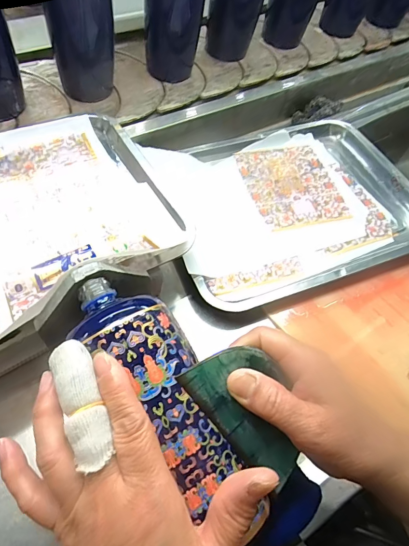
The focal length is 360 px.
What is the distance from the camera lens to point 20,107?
49.7cm

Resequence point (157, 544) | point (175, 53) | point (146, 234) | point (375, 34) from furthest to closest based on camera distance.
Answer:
point (375, 34) > point (175, 53) > point (146, 234) > point (157, 544)

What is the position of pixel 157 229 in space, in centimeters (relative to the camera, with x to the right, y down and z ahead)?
(-5.0, -4.6, 38.0)

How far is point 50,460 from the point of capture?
0.184 metres

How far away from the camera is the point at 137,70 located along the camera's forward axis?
583 millimetres

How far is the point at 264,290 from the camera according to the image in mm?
408

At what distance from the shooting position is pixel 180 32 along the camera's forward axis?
0.535 metres

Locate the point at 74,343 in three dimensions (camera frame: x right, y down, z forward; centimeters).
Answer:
(-7.8, 4.3, 21.2)

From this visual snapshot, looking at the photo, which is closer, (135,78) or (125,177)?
(125,177)

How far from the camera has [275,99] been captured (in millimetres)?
594

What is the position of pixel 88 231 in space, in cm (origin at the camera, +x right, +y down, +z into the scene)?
(-12.4, -4.3, 37.7)

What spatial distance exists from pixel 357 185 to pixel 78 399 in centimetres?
49.1

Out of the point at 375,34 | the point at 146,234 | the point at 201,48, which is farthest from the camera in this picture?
the point at 375,34

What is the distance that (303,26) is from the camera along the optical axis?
26.24 inches

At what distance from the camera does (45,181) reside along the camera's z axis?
0.409 m

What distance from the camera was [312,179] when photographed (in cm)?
53.2

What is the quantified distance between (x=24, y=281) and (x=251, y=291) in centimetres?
23.4

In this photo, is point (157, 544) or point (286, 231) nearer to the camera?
point (157, 544)

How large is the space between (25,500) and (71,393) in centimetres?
6.3

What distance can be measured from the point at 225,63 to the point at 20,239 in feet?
1.572

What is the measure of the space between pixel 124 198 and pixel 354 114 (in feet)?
1.513

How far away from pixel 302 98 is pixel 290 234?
0.324m

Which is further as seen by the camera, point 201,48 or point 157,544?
point 201,48
